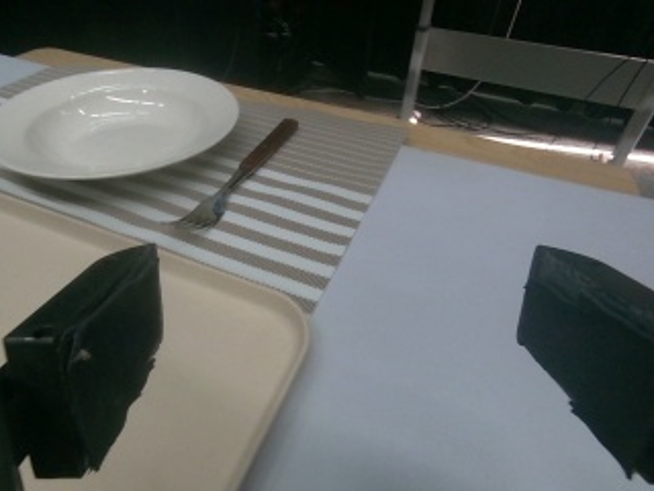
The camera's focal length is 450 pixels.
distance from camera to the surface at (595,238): 34.8cm
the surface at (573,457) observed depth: 21.7cm
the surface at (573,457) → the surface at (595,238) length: 18.8cm
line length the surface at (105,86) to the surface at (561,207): 43.9cm
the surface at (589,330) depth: 7.9cm
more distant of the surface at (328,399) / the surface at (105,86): The surface at (105,86)
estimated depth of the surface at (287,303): 25.8cm
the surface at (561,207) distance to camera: 37.6cm
